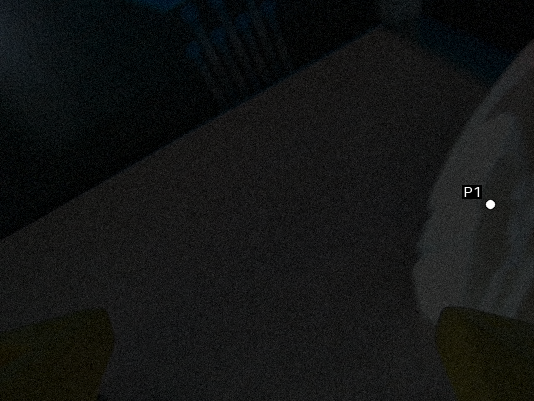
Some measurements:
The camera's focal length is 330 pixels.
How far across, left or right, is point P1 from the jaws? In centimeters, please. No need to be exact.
10 cm to the right

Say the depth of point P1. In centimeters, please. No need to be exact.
about 15 cm

